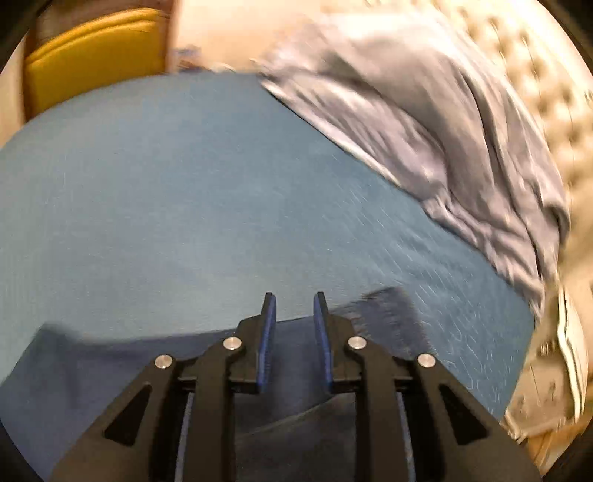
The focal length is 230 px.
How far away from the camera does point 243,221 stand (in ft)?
0.88

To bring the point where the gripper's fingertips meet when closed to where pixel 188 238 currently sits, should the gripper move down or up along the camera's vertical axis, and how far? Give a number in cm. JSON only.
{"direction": "up", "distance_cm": 4.0}

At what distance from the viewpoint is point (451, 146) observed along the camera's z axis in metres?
0.32

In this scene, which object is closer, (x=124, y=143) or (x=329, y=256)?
(x=329, y=256)

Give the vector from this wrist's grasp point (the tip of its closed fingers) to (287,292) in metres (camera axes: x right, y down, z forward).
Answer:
(-0.010, 0.013, 0.089)

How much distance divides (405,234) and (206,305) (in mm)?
297

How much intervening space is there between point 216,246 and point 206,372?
18.7 centimetres

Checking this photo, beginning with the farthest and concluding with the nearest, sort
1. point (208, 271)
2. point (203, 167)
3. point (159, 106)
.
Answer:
point (159, 106) → point (203, 167) → point (208, 271)

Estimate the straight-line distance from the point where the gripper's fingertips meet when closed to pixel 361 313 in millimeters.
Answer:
80

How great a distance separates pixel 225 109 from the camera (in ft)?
1.71

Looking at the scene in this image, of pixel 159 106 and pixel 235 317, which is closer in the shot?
pixel 235 317

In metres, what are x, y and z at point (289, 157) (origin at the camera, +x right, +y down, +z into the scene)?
(-0.015, -0.158, 0.403)

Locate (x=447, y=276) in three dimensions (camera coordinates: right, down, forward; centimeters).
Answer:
(22.9, 5.0, 29.8)

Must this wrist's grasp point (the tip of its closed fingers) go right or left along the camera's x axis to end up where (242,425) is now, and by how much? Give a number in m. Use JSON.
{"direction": "left", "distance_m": 0.035}

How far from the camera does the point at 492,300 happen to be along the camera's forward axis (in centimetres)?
29.1

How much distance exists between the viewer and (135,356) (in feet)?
0.41

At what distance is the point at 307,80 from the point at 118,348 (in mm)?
700

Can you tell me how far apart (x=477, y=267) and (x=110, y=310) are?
54.8 cm

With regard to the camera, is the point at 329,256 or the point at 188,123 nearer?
the point at 329,256

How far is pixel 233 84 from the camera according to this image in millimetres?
780

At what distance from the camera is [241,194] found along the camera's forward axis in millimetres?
300

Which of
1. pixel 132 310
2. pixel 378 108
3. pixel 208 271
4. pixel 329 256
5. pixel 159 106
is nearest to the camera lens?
pixel 132 310

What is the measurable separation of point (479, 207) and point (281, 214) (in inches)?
14.77

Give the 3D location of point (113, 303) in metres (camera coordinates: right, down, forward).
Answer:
(-0.172, 0.056, 0.158)

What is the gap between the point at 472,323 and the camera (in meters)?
0.25

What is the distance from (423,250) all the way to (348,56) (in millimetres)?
454

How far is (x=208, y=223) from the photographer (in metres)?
0.25
